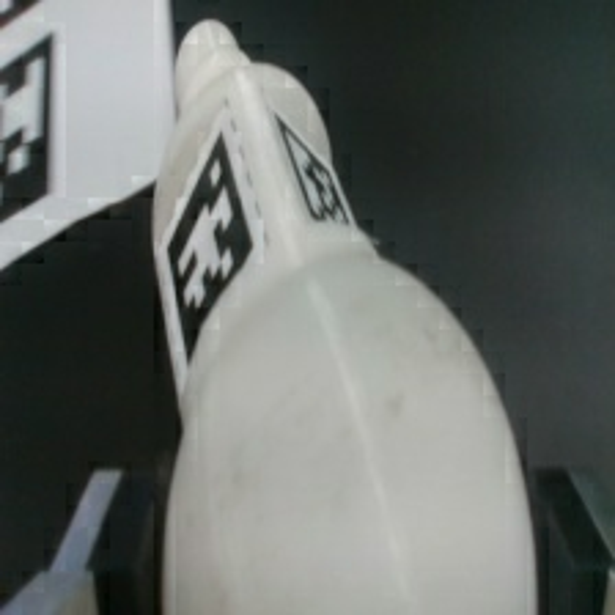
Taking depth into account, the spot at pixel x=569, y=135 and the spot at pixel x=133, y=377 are 140 millimetres apart.
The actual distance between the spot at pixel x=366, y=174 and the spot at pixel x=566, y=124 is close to 59 millimetres.
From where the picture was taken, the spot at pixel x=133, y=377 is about 140 millimetres away.
